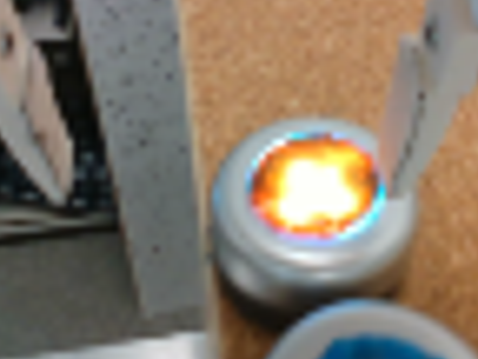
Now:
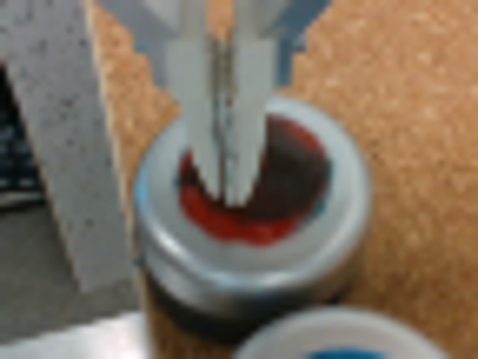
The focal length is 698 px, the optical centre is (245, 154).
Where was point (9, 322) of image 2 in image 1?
[74, 339]
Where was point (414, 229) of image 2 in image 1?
[459, 251]
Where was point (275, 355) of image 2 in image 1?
[321, 334]
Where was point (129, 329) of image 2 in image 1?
[187, 348]
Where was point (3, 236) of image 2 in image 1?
[75, 255]
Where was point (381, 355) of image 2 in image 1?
[413, 344]
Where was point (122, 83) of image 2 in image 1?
[208, 104]
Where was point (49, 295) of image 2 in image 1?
[113, 317]
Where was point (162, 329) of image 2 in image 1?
[226, 315]
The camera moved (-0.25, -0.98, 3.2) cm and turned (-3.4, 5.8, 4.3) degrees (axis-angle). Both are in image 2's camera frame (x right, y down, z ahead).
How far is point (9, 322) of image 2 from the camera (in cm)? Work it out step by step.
In image 1: (74, 339)
Lens distortion: small
With the camera's turn undone = (74, 339) rotated by (3.4, -5.8, -4.3) degrees = (13, 315)
Parallax in y = 315 − 322 = -7 px, too small to triangulate
Depth by eye ≈ 162.5 cm
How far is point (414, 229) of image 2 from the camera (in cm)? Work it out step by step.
In image 1: (459, 251)
Lens distortion: small
With the camera's turn undone = (459, 251) rotated by (3.4, -5.8, -4.3) degrees = (388, 194)
Parallax in y = 194 − 229 = -35 px
Pixels from centre = 194 − 154 = 40 px
Depth = (focal length × move down − pixels from centre × move ahead) ÷ parallax = (698 × (-0.98) − 40 × 3.2) ÷ (-35) = (-684.04 − 128) ÷ (-35) = -812.04 ÷ (-35) = 23.2 cm
